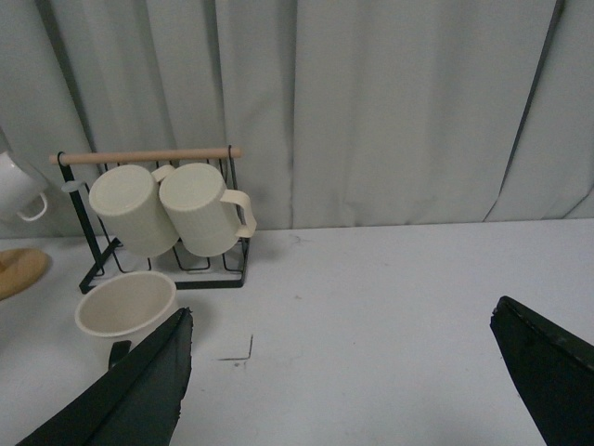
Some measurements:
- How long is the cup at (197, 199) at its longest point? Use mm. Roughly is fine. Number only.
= 118
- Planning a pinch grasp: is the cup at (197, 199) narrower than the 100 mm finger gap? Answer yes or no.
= Yes
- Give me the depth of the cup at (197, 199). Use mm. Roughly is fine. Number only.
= 410
